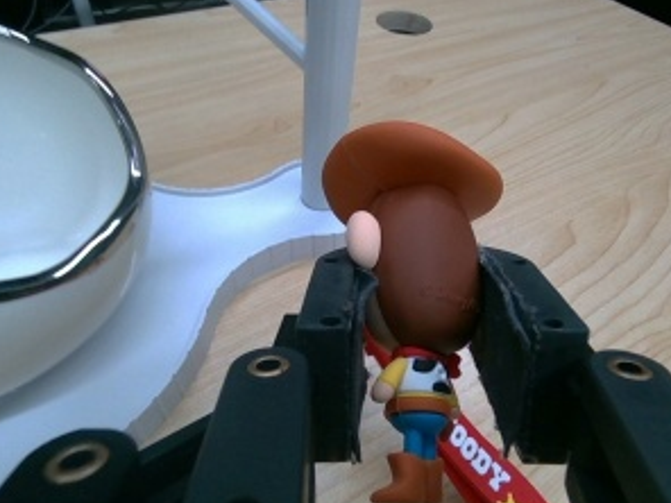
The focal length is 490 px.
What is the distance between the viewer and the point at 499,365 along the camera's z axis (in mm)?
85

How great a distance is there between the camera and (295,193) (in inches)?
9.87

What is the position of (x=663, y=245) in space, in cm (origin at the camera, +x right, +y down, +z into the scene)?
(17.8, -0.3, 25.4)

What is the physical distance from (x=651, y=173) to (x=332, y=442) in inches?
12.18

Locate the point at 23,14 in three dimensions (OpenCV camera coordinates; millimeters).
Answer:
(-955, -729, 1595)

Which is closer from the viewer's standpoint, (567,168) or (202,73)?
(567,168)

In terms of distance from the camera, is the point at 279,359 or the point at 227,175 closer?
the point at 279,359

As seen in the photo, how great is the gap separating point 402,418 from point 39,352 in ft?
0.37

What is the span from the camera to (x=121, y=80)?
33.6 cm

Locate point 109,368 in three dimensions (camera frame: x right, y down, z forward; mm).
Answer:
(-80, 42, 181)

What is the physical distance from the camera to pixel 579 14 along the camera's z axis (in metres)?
0.47

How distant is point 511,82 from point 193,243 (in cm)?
27.3

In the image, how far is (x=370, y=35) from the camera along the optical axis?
40.8 cm

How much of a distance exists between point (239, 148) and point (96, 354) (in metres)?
0.15

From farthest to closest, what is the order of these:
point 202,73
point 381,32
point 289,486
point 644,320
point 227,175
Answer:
point 381,32, point 202,73, point 227,175, point 644,320, point 289,486

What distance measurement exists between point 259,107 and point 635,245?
0.24 metres

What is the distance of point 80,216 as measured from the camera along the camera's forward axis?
21.0 cm

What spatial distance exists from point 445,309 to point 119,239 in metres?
0.10

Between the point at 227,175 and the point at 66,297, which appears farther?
the point at 227,175

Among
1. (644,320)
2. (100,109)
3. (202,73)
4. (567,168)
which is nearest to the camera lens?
(100,109)

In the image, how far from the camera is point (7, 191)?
203 mm

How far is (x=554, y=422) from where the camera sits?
0.247 feet

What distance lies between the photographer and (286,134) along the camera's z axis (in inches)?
12.04
